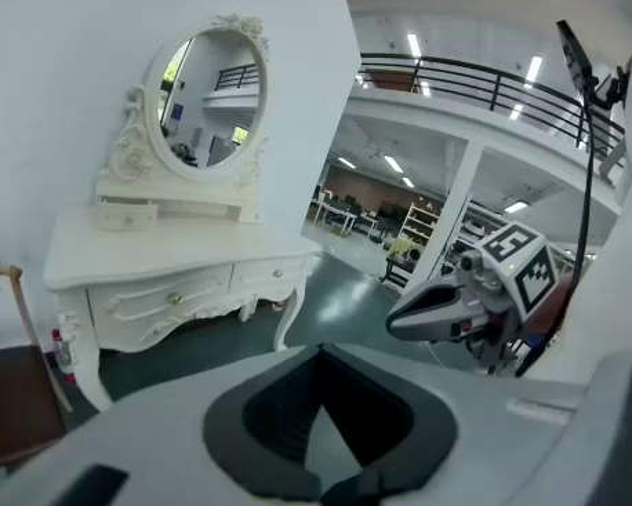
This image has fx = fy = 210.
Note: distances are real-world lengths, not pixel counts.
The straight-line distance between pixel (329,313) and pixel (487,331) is 1.865 m.
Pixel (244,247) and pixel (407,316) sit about 0.615 m from each other.
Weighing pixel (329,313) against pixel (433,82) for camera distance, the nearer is pixel (329,313).
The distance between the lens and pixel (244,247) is 0.714 m.
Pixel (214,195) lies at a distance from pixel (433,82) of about 4.149 m.
